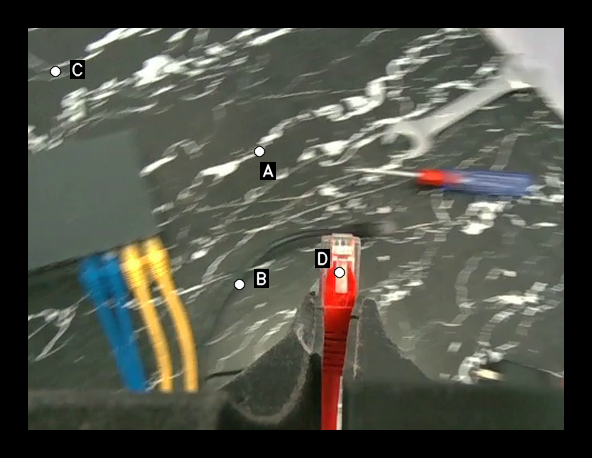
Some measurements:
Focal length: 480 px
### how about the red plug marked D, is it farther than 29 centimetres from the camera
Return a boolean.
false

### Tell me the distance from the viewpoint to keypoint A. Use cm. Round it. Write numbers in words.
forty-seven centimetres

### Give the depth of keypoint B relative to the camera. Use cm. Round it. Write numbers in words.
forty-two centimetres

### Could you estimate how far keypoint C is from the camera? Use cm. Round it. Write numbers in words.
forty-nine centimetres

